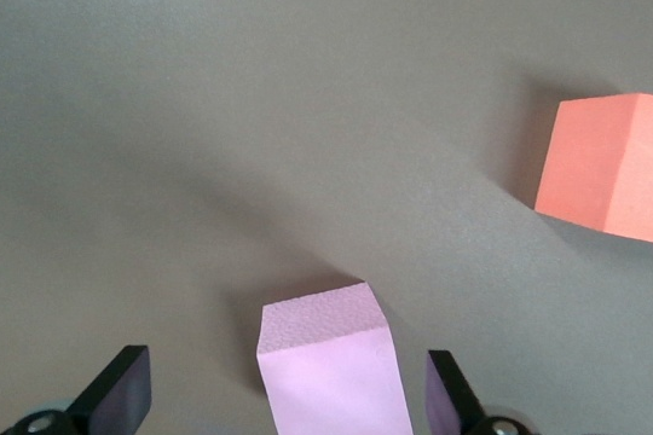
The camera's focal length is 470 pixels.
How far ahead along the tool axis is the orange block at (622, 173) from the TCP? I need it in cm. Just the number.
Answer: 4.3
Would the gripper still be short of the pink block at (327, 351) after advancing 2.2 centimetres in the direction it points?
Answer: Yes.
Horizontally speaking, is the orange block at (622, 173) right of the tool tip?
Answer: Yes.
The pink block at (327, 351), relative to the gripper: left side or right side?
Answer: right
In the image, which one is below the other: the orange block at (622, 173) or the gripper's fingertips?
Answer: The gripper's fingertips.
